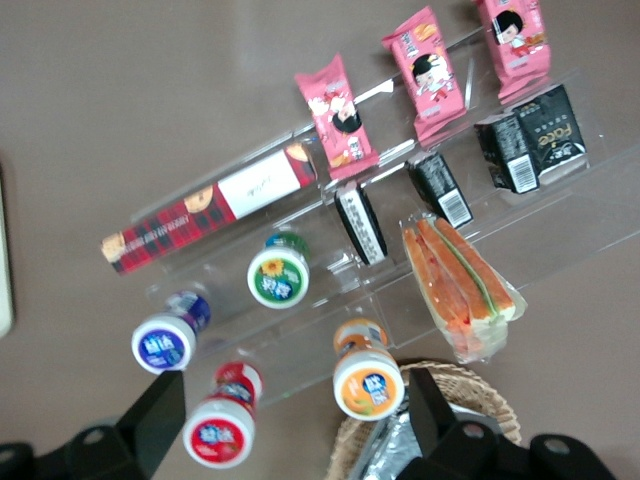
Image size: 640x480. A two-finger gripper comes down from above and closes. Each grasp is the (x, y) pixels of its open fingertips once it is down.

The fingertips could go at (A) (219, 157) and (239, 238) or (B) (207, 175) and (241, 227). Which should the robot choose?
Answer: B

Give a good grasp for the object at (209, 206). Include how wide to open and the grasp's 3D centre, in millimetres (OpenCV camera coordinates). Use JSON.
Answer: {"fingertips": [[199, 180], [228, 233]], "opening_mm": 65, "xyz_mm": [-120, -36, 418]}

